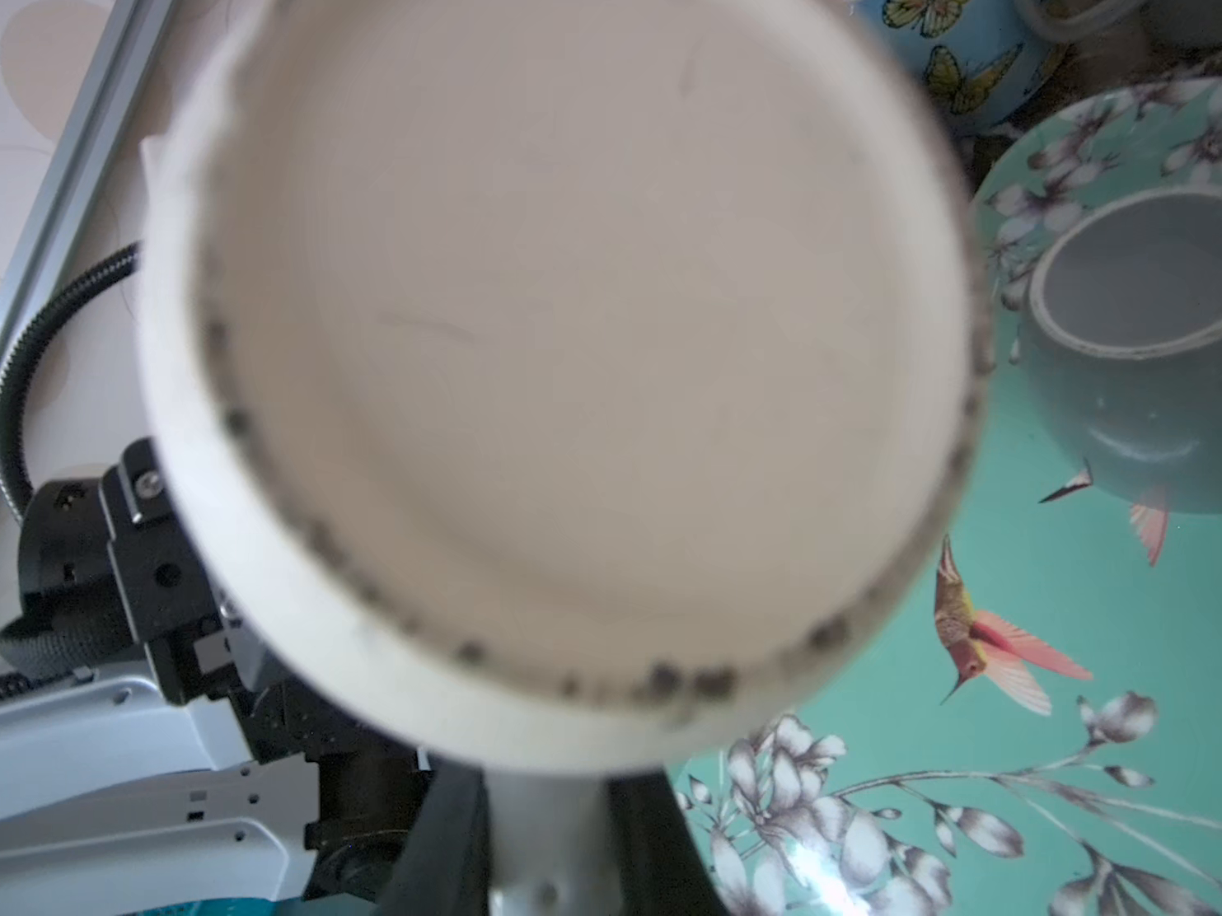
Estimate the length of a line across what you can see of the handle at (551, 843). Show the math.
Real size ≈ 1.4 cm
Edges: (490, 843), (614, 843)
Apparent size = 614 - 490 = 124 px
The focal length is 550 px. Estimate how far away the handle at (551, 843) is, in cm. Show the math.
Depth = focal length * real size / apparent size = 550 * 1.4 / 124 = 6.2 cm
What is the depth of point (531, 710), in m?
0.045
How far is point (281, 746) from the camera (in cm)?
25.5
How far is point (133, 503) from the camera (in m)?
0.150
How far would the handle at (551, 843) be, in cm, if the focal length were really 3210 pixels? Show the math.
Depth = focal length * real size / apparent size = 3210 * 1.4 / 124 = 36.2 cm
